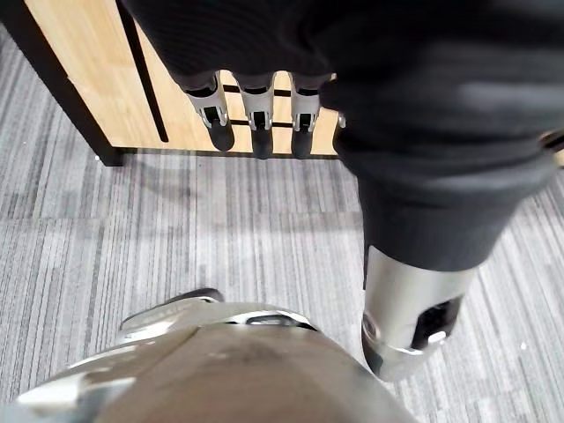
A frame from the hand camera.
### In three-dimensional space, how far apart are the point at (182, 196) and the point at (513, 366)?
922 mm

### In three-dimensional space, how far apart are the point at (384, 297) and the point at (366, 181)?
36 mm

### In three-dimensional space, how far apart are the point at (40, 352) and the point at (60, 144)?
437 mm

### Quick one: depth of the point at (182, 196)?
626 mm

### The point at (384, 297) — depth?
79 mm

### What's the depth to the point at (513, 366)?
672 mm

